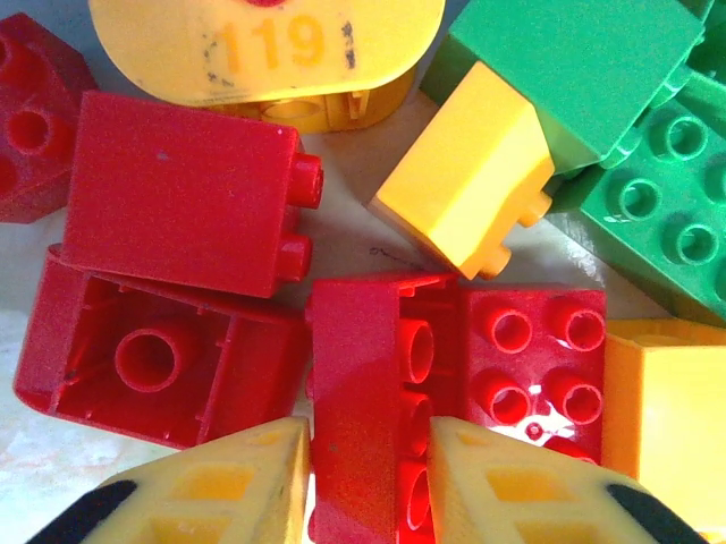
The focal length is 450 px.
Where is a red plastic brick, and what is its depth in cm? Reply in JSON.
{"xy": [170, 365], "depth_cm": 9.6}
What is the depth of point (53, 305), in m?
0.092
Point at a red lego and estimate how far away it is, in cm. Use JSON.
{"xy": [43, 73], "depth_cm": 8.8}
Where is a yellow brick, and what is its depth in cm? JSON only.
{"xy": [472, 176], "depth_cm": 8.3}
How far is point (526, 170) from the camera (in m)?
0.091
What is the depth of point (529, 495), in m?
0.070
